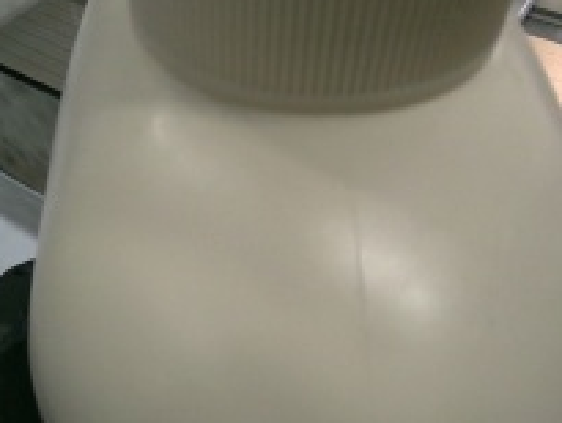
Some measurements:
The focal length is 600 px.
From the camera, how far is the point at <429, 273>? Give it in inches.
2.4 in

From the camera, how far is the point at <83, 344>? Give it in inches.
2.4 in

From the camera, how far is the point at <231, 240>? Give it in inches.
2.4 in

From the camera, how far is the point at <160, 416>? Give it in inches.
2.2 in

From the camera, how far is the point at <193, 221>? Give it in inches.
2.5 in

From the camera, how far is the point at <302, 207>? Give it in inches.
2.5 in

